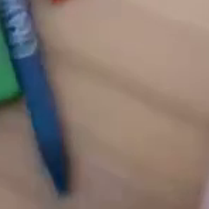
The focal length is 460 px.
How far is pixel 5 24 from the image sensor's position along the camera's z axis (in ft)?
0.45

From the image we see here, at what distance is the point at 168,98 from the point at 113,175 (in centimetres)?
2.6

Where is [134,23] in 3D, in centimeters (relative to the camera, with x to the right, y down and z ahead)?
(0.9, -2.2, 13.4)

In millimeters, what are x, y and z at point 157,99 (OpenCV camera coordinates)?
(15, -1, 127)

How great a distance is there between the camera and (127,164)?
12.4cm

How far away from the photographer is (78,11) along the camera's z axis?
0.14 metres

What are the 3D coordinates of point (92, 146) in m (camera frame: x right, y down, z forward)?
(-0.003, 0.012, 0.127)

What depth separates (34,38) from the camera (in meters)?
0.13

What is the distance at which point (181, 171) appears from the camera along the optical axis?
12.1 cm

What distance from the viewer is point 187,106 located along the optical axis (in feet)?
0.41

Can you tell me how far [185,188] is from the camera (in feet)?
0.39

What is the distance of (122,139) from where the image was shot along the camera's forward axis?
0.13m

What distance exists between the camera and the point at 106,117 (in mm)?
128
